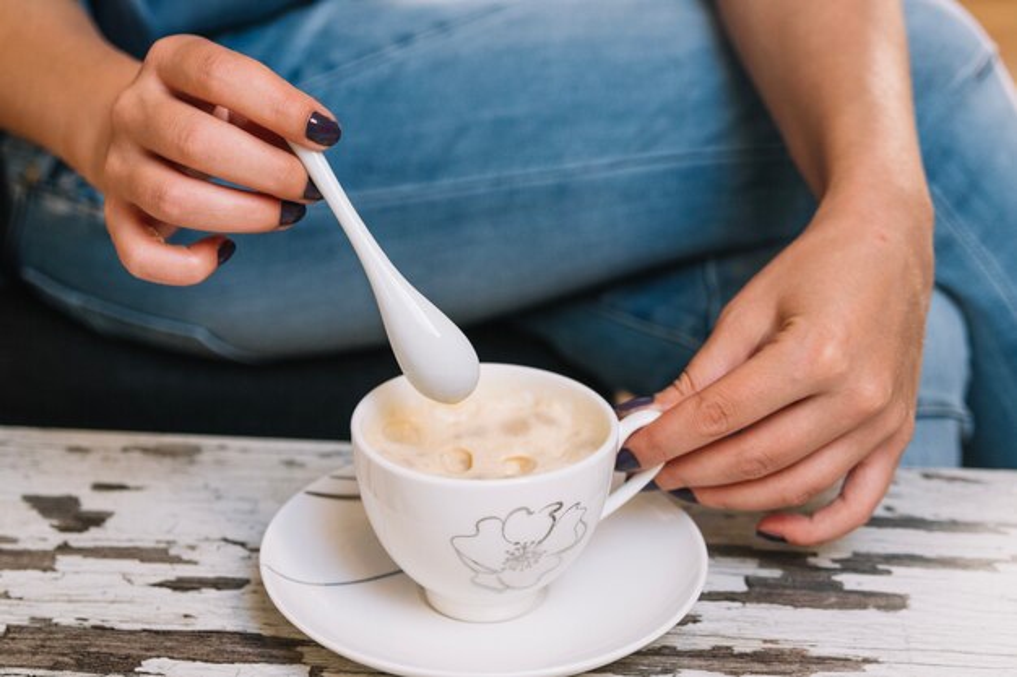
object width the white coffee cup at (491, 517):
9.8 centimetres.
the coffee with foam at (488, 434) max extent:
8.6 centimetres.
